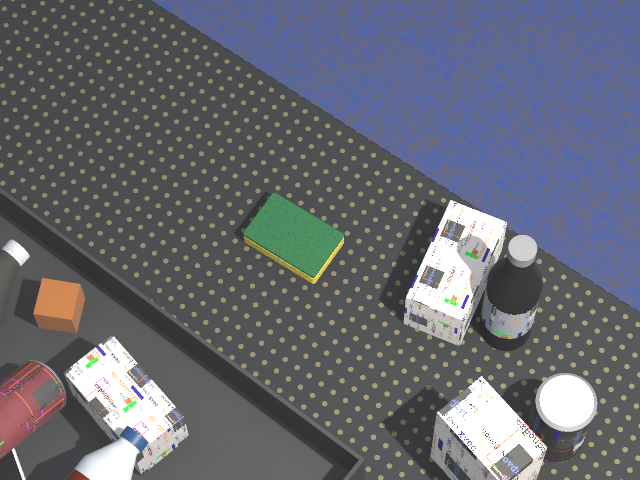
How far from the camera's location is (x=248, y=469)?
2090 mm

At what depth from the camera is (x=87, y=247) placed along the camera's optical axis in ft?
7.23

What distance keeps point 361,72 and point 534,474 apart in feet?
4.84

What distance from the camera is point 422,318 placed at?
6.955 ft

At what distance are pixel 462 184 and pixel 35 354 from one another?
1.29m

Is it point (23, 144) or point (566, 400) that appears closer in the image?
point (566, 400)

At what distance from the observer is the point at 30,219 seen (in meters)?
2.16

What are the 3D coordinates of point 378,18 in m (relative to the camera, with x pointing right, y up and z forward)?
(0.107, 0.405, 3.410)

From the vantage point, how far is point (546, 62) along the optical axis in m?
3.37

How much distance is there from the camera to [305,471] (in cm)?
208.8

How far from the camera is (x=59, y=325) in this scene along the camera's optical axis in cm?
214.1

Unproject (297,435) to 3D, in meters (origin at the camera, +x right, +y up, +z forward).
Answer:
(-0.025, -0.221, 2.105)

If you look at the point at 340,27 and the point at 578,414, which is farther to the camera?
the point at 340,27

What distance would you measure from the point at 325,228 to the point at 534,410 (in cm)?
34.5

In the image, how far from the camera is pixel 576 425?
6.502ft

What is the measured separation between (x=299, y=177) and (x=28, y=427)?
0.45m
